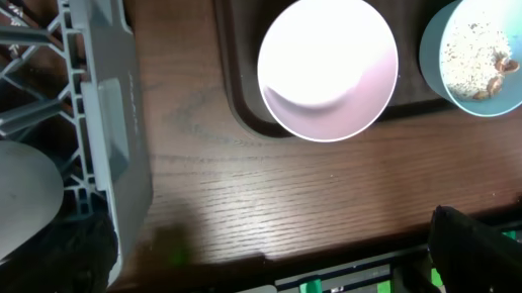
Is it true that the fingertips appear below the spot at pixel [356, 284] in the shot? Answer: no
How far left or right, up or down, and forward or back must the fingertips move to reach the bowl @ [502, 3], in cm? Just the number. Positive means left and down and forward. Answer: (-22.3, -2.9, +25.2)
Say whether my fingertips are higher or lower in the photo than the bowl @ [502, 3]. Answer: lower
